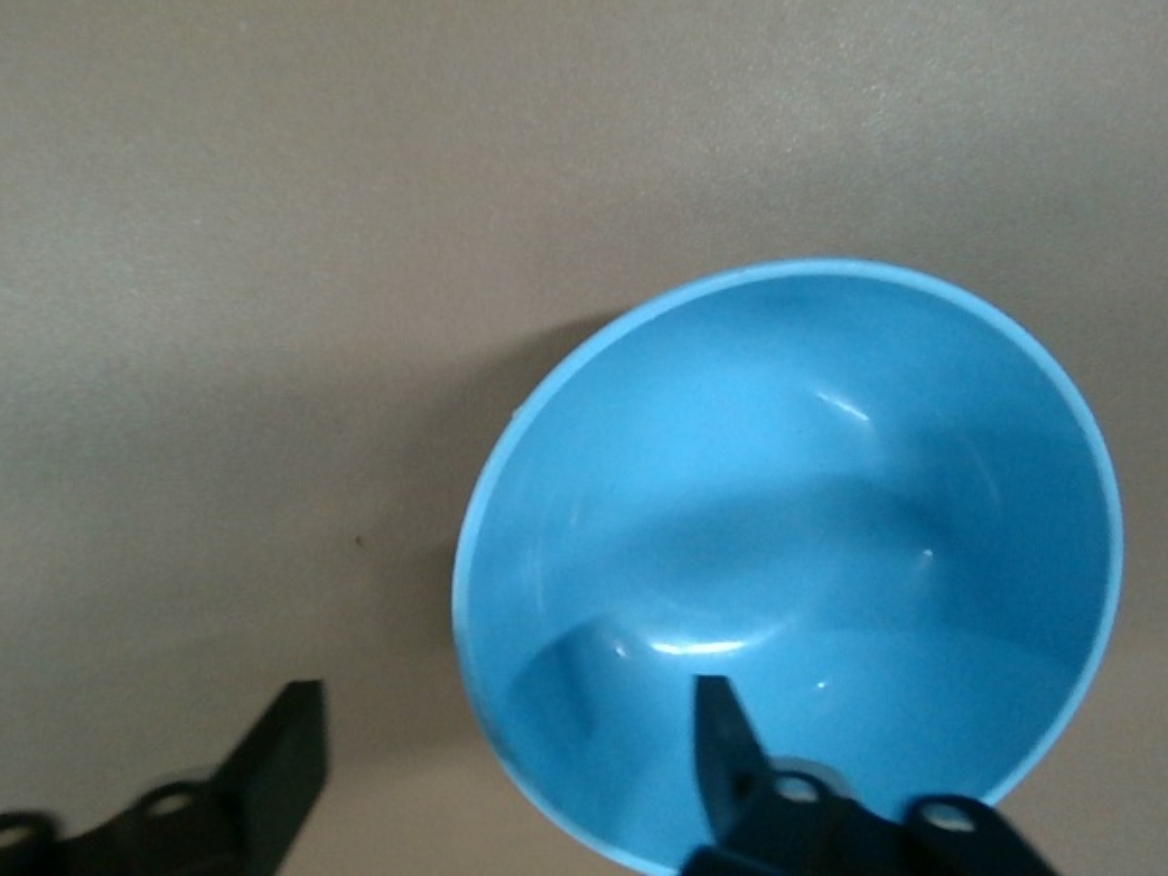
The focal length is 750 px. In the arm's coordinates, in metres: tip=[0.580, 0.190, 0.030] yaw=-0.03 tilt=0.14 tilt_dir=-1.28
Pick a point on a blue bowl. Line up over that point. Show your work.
Blue bowl: pixel (811, 481)
Going straight down, the gripper lands at: (511, 703)
Gap right in the picture ≈ 0.076 m
Gap up in the picture ≈ 0.038 m
Picture right, in the arm's axes = (cos(yaw), sin(yaw)) = (cos(-0.03), sin(-0.03)) = (1.000, -0.030)
Picture up, in the arm's axes = (-sin(yaw), cos(yaw)) = (0.030, 1.000)
Move = gap right × picture right + gap up × picture up = 0.076 × (1.000, -0.030) + 0.038 × (0.030, 1.000) = (0.077, 0.036) m
Goal = tip + move = (0.580, 0.190) + (0.077, 0.036) = (0.657, 0.226) m
Distance to move = √(0.077² + 0.036²) = 0.085 m
Lined up already (within 0.02 m)? 0.085 ≥ 0.02, so no
